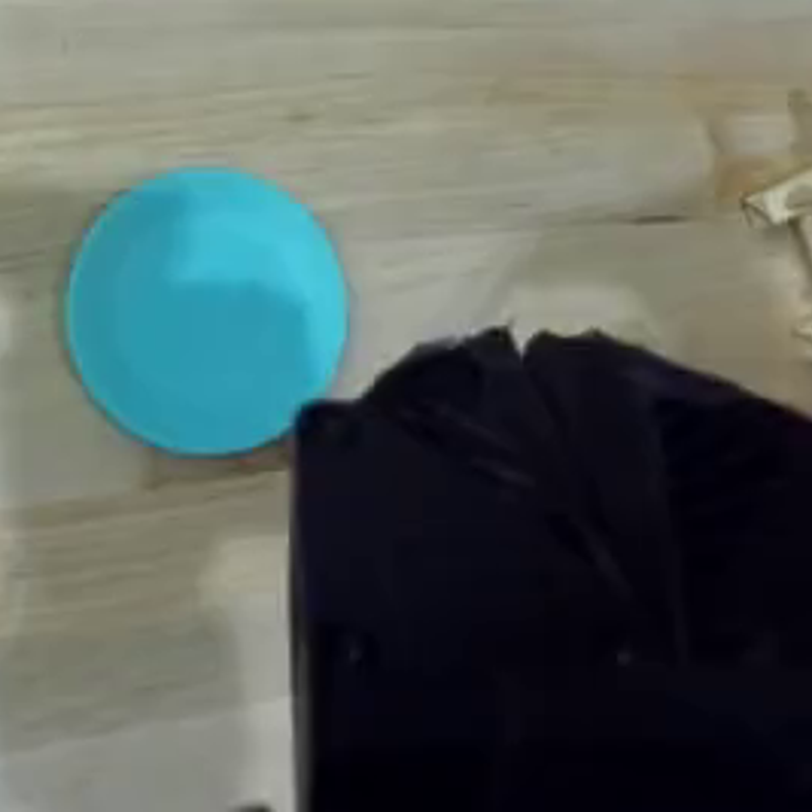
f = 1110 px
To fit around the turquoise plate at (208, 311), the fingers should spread 4.6 inches.
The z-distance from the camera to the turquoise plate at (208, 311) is 17.7 inches.
